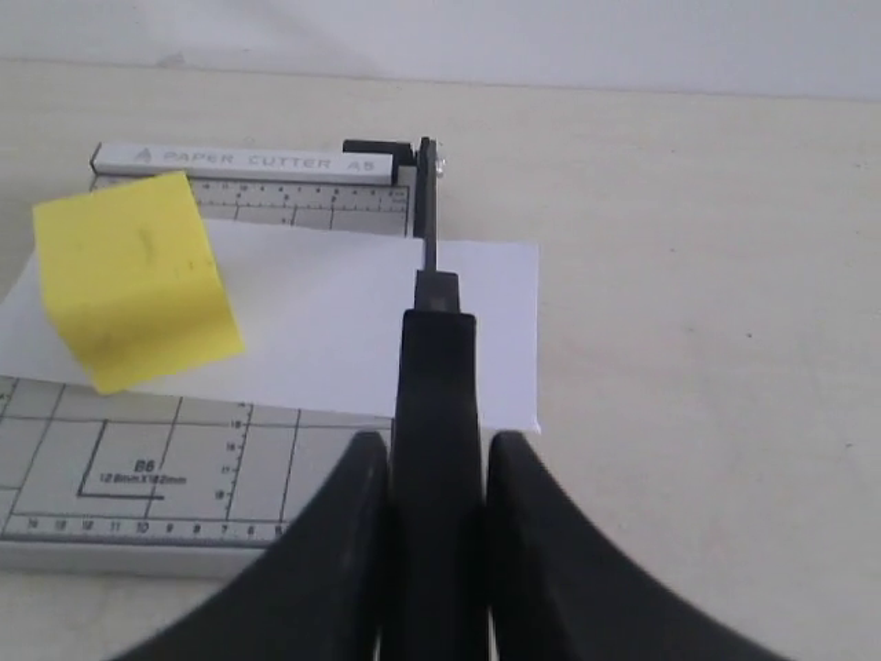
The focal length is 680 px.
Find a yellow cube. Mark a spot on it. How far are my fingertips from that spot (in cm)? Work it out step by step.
Where the fingertips would meet: pixel (434, 482), depth ≈ 12.0 cm
Yellow cube: pixel (135, 302), depth ≈ 25.7 cm
Ahead = object depth − fingertip depth = 25.7 − 12.0 = 13.7 cm
Right of the fingertips ≈ -11.3 cm
Down from the fingertips ≈ -3.2 cm
Distance = √(ahead² + right² + down²) = √(13.7² + (-11.3)² + (-3.2)²) = 18.0 cm
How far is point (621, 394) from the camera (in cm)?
33.9
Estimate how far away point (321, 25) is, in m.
0.475
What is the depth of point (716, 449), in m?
0.322
